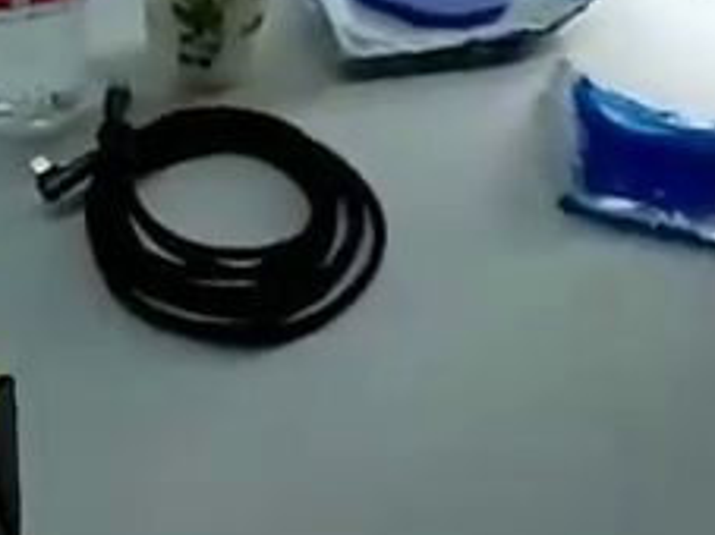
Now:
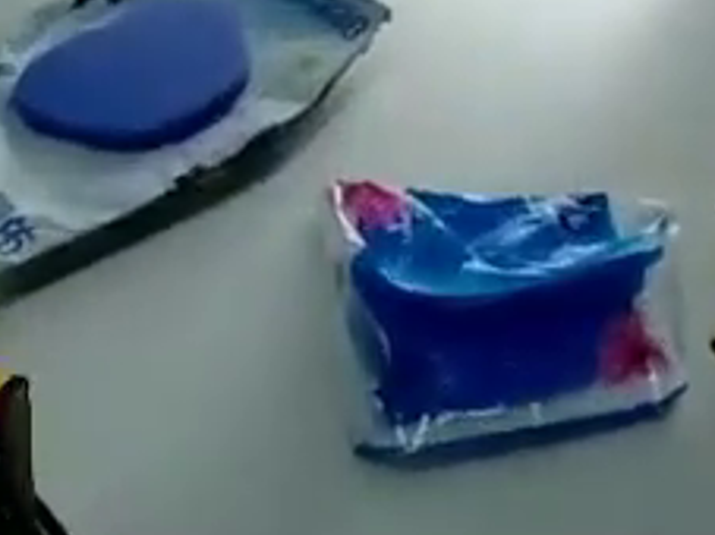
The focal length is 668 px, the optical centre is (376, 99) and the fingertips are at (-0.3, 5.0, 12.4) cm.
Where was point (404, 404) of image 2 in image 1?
[596, 184]
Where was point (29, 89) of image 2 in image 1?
out of view
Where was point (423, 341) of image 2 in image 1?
[610, 156]
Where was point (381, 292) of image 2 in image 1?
[589, 115]
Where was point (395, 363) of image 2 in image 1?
[592, 160]
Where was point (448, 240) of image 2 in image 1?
[631, 110]
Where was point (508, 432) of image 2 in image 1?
[661, 225]
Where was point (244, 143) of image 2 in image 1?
[505, 34]
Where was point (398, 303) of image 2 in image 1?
[597, 127]
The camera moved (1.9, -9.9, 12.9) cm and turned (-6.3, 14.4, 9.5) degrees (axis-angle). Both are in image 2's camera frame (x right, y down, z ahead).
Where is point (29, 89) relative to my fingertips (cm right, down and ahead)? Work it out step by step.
Same point in image 1: out of view, so can't triangulate
Depth ~ 23.9 cm
Right of the camera ~ -13.7 cm
Down from the camera ~ -0.4 cm
Offset = (right, down, depth) - fingertips = (-13.7, -0.4, 23.9) - (-0.3, 5.0, 12.4) = (-13.4, -5.4, 11.5) cm
Between the fingers? no
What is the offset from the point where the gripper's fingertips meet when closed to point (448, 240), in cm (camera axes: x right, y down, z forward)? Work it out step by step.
Same point in image 1: (631, 110)
Lens distortion: small
With the camera's turn undone = (631, 110) rotated by (6.3, -14.4, -9.5) degrees = (446, 11)
Disparity in y = 11 - 240 = -229 px
Pixels from centre = 11 - 99 = -88 px
Depth = (focal length * move down - pixels from centre * move ahead) / disparity = (668 * (-9.9) - (-88) * 12.9) / (-229) = (-6613.2 - (-1135.2)) / (-229) = -5478 / (-229) = 23.9 cm
Right of the camera ~ 2.6 cm
Down from the camera ~ 5.2 cm
Offset = (right, down, depth) - fingertips = (2.6, 5.2, 23.9) - (-0.3, 5.0, 12.4) = (2.9, 0.2, 11.5) cm
Between the fingers? no
